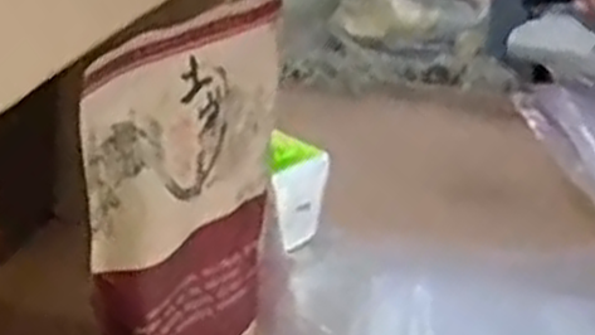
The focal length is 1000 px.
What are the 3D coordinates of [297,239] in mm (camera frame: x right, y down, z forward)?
(0, 62, 851)

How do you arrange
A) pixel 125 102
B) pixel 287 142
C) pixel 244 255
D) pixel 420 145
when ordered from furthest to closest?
pixel 420 145, pixel 287 142, pixel 244 255, pixel 125 102

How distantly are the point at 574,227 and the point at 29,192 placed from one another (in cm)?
65.5

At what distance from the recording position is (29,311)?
0.61 metres

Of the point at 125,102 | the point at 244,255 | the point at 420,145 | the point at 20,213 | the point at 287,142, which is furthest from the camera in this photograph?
the point at 420,145

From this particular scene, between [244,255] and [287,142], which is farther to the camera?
[287,142]

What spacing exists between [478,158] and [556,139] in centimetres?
8.8

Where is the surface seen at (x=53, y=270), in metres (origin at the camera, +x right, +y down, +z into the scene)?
(-0.150, 0.063, 0.610)

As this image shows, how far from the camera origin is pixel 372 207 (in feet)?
3.95

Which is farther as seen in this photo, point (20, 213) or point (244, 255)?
point (20, 213)

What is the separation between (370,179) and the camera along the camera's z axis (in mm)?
1188

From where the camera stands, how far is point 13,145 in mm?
666

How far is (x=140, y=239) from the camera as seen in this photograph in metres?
0.51

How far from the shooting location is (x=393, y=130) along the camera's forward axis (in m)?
1.18

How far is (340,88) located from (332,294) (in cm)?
53.2

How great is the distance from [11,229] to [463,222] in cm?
62.7

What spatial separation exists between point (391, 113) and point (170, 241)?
0.70 m

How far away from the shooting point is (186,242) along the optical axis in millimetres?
558

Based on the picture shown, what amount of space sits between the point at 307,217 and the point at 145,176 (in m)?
0.35

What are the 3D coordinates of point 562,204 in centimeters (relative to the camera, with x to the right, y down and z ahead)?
(29.0, 4.1, 110.0)

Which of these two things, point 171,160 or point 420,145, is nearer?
point 171,160

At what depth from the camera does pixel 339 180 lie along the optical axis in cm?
121.5

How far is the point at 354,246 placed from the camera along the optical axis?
2.832 feet
